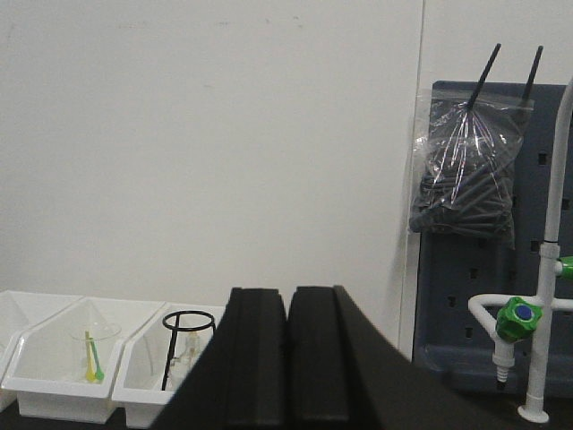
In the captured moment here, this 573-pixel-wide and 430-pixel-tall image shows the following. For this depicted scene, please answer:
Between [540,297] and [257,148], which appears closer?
[540,297]

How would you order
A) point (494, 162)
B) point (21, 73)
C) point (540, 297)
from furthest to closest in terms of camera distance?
point (21, 73), point (494, 162), point (540, 297)

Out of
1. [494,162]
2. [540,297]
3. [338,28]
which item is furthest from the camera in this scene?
[338,28]

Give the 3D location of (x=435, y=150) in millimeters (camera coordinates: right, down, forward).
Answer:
(267, -94, 792)

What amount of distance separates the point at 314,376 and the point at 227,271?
0.82 meters

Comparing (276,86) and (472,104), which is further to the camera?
(276,86)

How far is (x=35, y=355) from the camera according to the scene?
2.209 ft

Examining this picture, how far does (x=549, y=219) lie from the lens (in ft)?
2.25

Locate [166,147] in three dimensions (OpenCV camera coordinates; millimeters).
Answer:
(-235, -109, 874)

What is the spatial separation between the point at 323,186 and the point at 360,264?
16.9 cm

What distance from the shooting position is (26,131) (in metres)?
0.89

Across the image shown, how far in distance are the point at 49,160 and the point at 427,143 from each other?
0.73 metres

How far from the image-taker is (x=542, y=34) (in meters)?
0.78

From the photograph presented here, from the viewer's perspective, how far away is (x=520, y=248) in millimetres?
815

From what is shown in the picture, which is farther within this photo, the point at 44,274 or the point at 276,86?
the point at 44,274

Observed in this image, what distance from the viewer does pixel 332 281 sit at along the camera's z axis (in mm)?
869

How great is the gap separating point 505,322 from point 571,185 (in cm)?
42.2

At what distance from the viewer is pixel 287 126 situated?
85.4 cm

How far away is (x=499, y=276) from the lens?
32.40 inches

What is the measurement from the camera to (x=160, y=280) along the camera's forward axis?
2.956 ft

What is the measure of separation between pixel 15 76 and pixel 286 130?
21.46 inches

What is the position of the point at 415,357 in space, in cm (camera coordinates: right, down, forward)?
(24.0, 28.7, 82.6)

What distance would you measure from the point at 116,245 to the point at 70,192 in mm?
142
